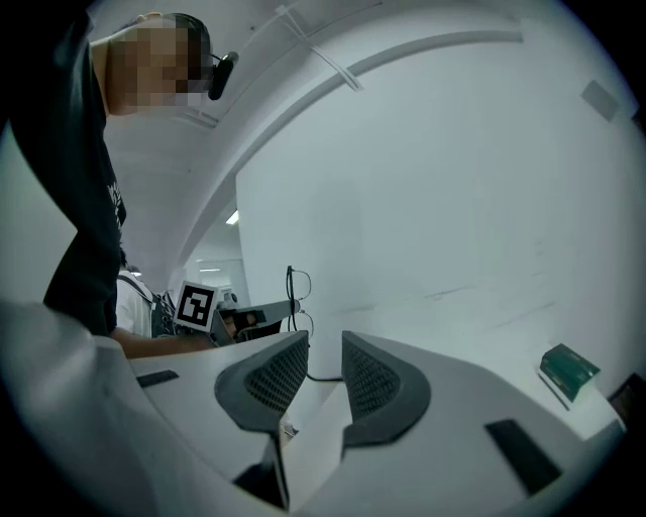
Okay, how far behind pixel column 272, row 149 does pixel column 202, row 252 sit in centimeters? Number only. 268.6
Okay, how far behind pixel column 398, row 259 does pixel column 317, row 307 sit in centimeters? Number only. 16.9
Okay, how far behind pixel column 296, row 256 does pixel column 223, row 162 sit in centimeters? Number only. 45.1
For this image, determine the depth of pixel column 199, row 326. (in centimeters) Number only. 16.4
how far pixel column 199, row 326 from pixel column 398, row 259
(in centimeters) Number only. 52.1
